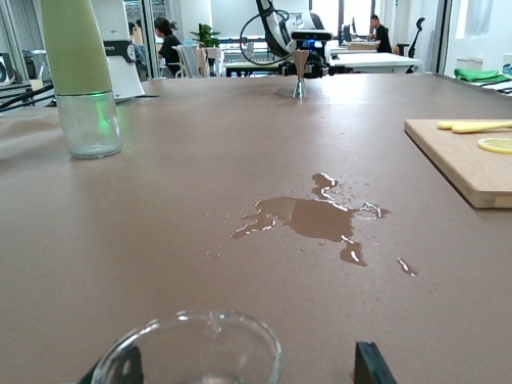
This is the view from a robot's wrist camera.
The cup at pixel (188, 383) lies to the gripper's left.
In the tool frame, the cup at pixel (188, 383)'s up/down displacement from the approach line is 17 mm down.
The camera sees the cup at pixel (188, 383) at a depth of 169 mm.
